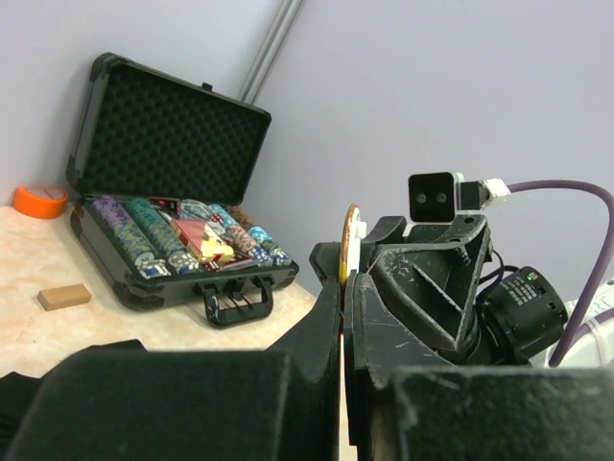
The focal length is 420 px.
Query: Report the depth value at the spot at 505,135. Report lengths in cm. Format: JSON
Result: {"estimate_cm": 69.5}
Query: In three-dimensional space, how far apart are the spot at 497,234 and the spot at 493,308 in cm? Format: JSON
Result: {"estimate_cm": 45.0}
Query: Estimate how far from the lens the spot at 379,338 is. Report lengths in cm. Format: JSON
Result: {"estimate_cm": 8.7}
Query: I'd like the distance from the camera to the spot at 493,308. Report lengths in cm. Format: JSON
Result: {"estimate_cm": 31.8}
